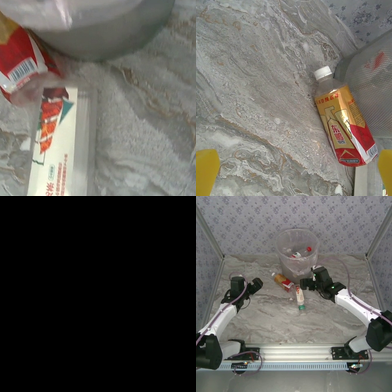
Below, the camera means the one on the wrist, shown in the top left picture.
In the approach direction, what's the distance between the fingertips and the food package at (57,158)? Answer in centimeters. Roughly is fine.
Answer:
8 cm
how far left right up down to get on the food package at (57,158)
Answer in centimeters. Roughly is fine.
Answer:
Left 3 cm and down 9 cm
